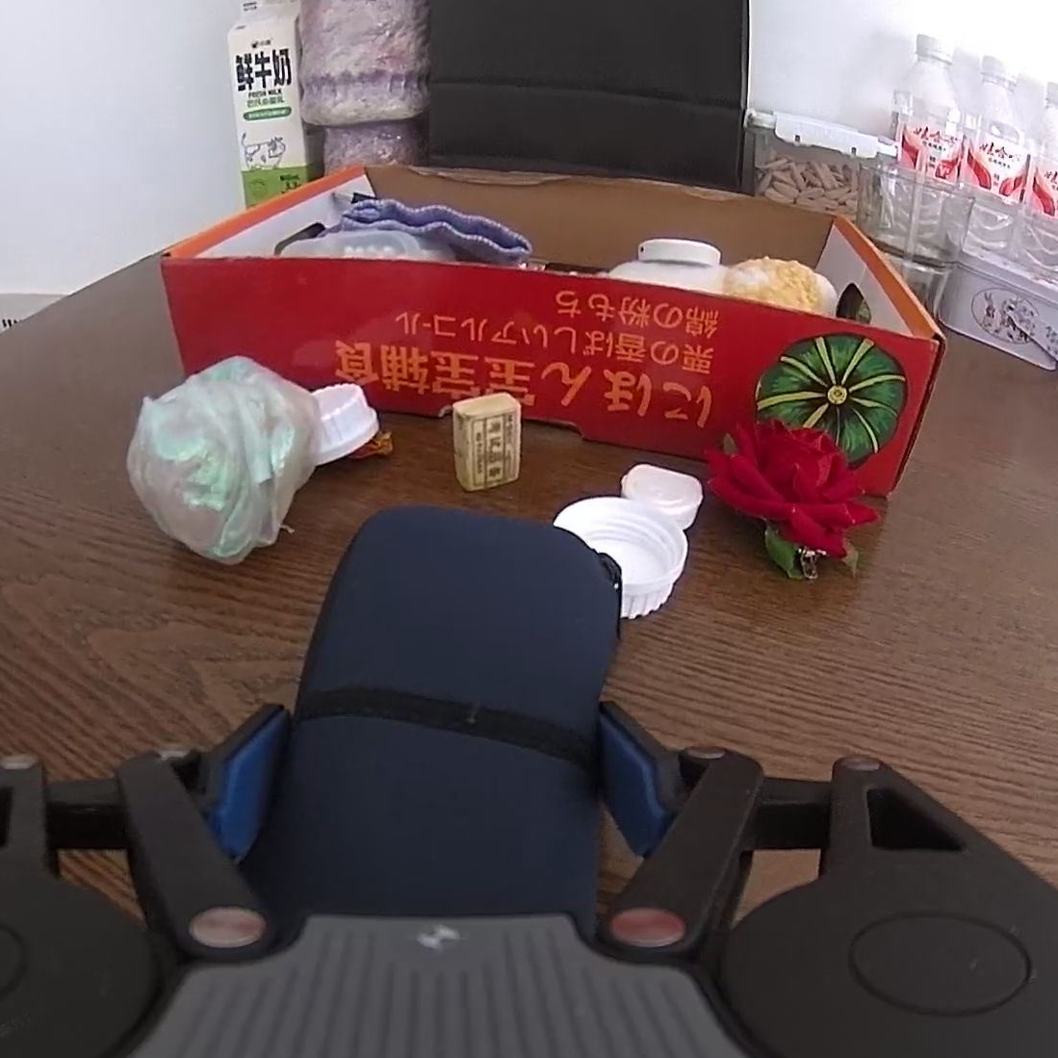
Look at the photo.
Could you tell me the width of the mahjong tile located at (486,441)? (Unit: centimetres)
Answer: 2.5 centimetres
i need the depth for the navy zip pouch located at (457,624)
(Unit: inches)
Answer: 5.3 inches.
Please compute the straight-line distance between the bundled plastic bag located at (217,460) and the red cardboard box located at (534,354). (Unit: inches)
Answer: Around 5.0 inches.
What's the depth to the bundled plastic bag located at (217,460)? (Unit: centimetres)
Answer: About 21.3 centimetres.
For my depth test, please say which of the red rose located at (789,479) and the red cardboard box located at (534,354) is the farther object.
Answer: I'd go with the red cardboard box.
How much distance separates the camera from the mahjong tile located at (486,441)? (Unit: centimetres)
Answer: 25.1 centimetres.
